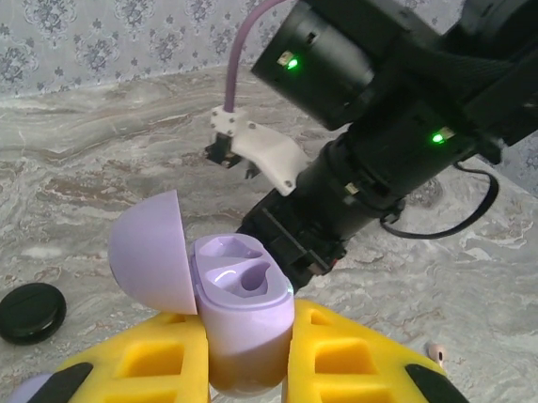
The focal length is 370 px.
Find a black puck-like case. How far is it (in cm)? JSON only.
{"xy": [30, 313], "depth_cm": 27.9}
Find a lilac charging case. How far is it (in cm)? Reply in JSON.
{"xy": [243, 293], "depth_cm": 8.1}
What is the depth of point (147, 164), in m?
0.451
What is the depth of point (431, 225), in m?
0.486
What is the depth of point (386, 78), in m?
0.187
